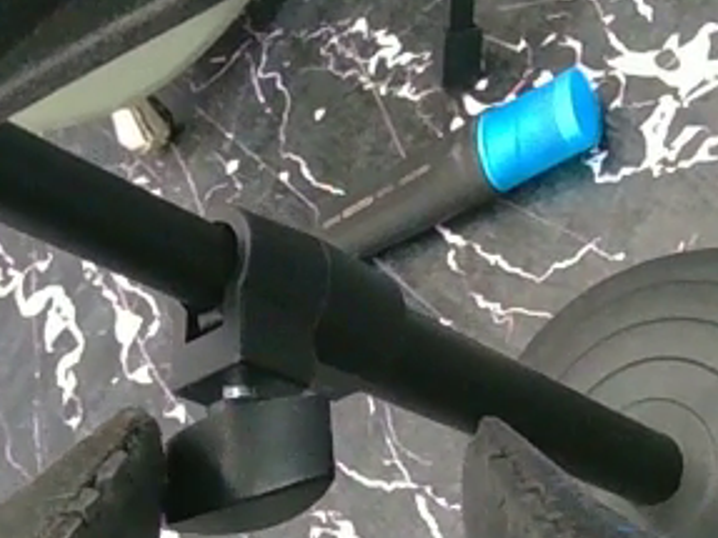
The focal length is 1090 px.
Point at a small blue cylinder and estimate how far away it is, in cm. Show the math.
Location: (536, 131)
Endpoints: (481, 158), (595, 101)
Size in the image = sqrt((595 - 481)**2 + (158 - 101)**2) = 127 px
Real size ~ 3.5 cm
Distance from the camera = focal length * real size / size in the image = 1090 * 3.5 / 127 = 30.0 cm
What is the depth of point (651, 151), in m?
0.292
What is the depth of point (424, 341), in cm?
17.1
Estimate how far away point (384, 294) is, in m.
0.164
